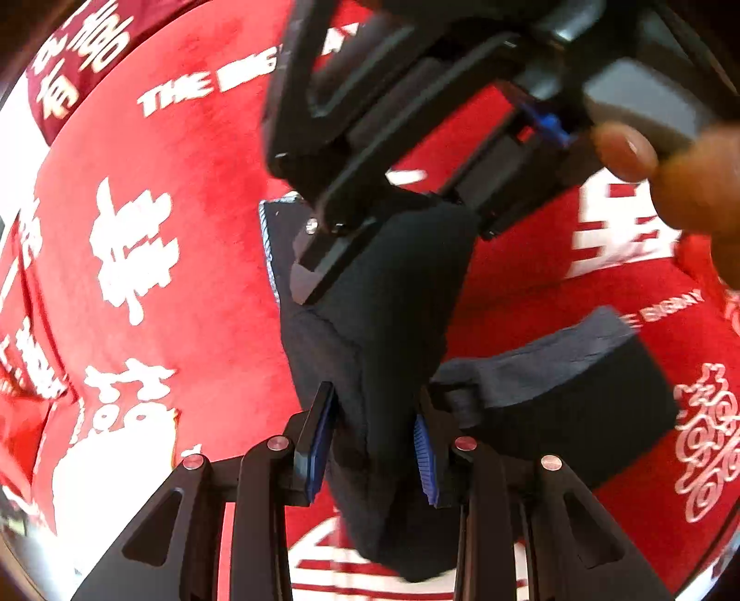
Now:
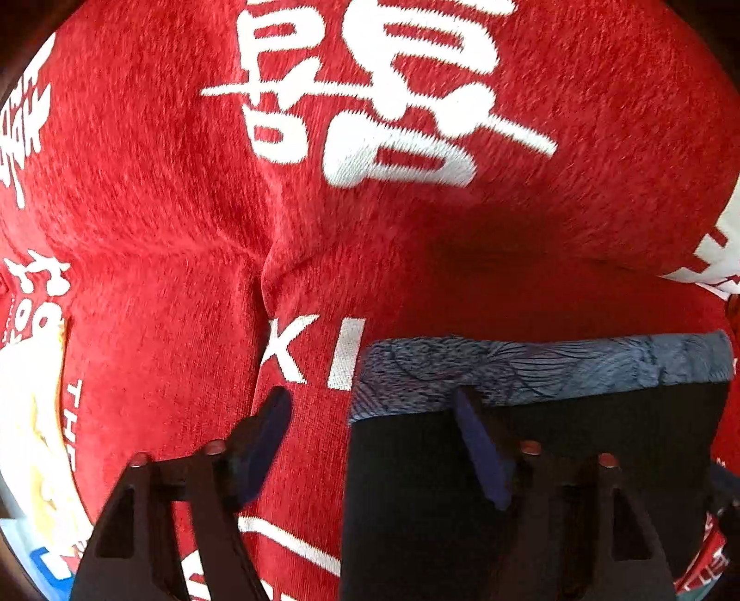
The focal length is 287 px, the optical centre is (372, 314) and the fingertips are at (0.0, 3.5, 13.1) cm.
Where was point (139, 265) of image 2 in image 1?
[242, 368]
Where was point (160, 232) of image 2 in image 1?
[262, 344]
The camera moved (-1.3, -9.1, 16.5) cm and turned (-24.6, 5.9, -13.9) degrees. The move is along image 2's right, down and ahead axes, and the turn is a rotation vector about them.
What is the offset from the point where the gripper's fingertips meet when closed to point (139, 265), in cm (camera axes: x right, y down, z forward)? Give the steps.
Match in image 1: (242, 368)
Lens distortion: too large to triangulate
Depth by eye ~ 21.4 cm
Right of the camera ~ -23.4 cm
Down from the camera ~ -5.0 cm
From the fingertips = (right, down, depth) - fingertips = (-23.4, -5.0, 21.4) - (0.0, 3.5, 13.1) = (-23.4, -8.5, 8.3) cm
Between the fingers? no
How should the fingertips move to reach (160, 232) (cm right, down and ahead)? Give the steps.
Match in image 1: (262, 344)
Lens distortion: too large to triangulate
Depth by eye ~ 17.8 cm
Right of the camera ~ -17.2 cm
Down from the camera ~ -6.7 cm
From the fingertips = (right, down, depth) - fingertips = (-17.2, -6.7, 17.8) - (0.0, 3.5, 13.1) = (-17.2, -10.2, 4.7) cm
Between the fingers? no
